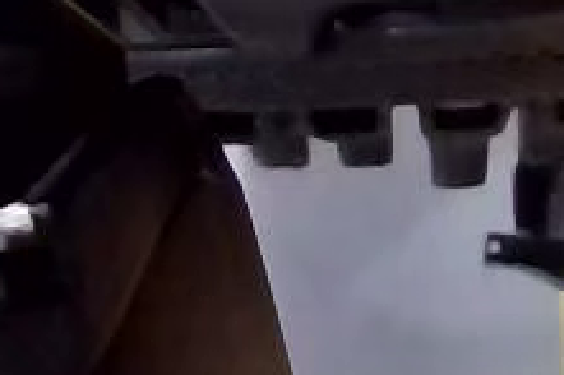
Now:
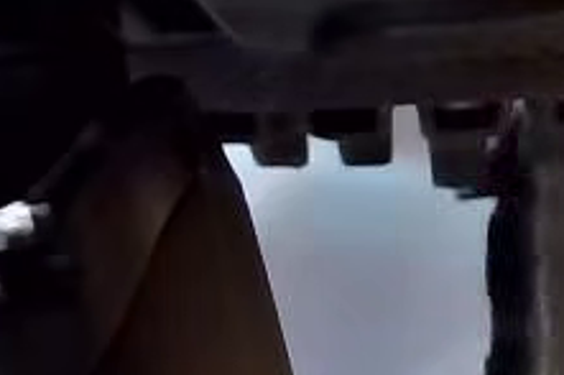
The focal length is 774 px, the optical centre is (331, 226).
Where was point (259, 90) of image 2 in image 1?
on the gripper
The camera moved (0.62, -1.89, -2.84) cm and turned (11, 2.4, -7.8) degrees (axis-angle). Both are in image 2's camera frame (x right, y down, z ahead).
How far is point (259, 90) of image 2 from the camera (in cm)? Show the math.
Match in image 1: it moves with the camera, so can't triangulate
Estimated depth: about 8.1 cm
